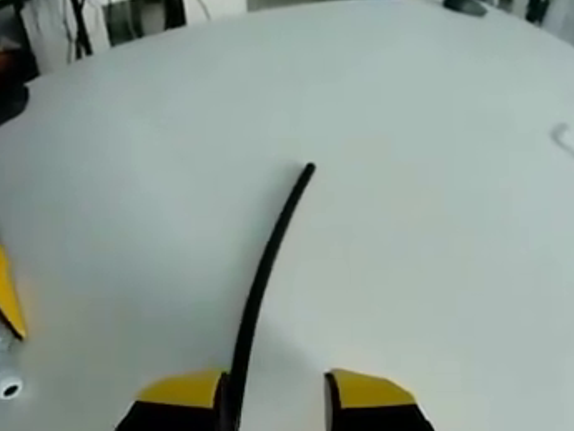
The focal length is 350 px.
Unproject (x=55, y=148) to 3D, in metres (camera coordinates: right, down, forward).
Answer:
(-0.191, -0.054, 0.244)

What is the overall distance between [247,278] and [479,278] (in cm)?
11.9

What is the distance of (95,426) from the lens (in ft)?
0.36

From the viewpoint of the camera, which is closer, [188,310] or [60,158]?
[188,310]

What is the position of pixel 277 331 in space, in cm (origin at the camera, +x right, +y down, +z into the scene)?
(-0.4, 5.0, 14.6)

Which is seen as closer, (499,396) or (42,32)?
(499,396)

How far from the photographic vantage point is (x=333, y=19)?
18.23 inches

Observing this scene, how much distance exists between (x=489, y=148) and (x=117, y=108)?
31.9cm

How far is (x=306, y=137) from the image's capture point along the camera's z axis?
245mm

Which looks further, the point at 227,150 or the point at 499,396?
the point at 227,150

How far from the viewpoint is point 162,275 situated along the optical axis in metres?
0.17

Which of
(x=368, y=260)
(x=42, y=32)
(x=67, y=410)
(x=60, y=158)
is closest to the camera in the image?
(x=67, y=410)

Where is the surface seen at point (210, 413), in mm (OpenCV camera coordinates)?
(-19, 51, 79)

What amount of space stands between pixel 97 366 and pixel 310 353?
0.09 meters

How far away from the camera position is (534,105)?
0.30 metres

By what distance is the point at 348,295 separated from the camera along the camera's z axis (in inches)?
6.27

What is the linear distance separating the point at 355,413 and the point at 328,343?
0.06m

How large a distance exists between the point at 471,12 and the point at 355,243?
2.216 ft

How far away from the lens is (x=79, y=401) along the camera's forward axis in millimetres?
117

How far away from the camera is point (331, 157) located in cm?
23.0

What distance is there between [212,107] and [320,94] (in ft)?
0.31

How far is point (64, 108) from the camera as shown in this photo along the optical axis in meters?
0.29

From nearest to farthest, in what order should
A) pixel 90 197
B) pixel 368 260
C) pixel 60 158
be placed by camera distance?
pixel 368 260
pixel 90 197
pixel 60 158
